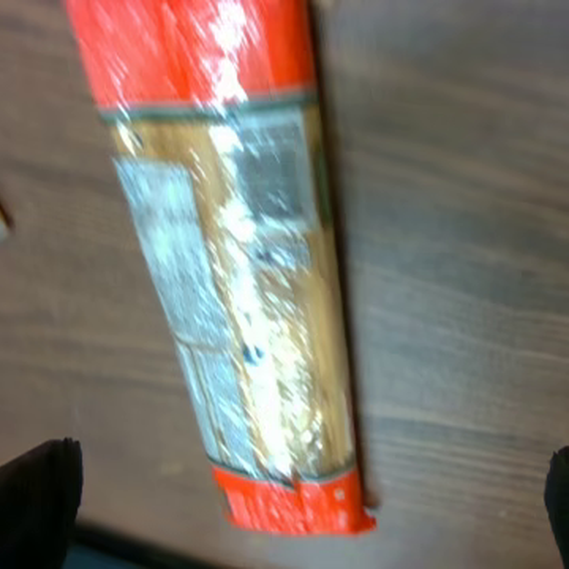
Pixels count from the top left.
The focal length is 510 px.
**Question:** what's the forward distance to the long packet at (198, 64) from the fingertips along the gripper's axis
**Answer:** about 10.6 cm

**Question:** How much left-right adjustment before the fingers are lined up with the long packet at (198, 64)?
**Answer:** left 3.8 cm

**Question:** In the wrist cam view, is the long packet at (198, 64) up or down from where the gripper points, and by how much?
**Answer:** up 6.7 cm

